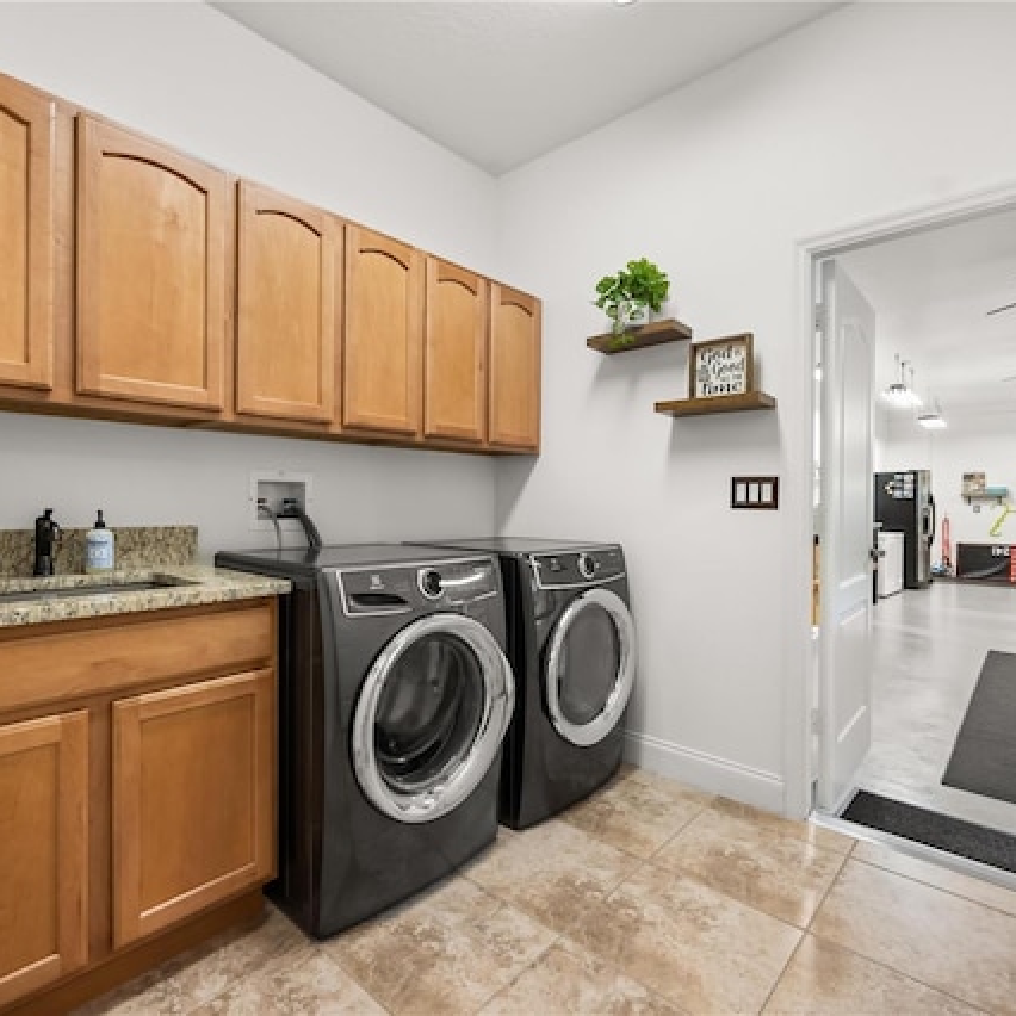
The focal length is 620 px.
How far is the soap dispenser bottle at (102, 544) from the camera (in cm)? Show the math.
Edges: (99, 509), (99, 571)
Real span ≈ 18.5 cm
Span in pixels = 571 − 509 = 62 px
Depth = focal length × real span ÷ span in pixels = 620 × 18.5 ÷ 62 = 185.0 cm
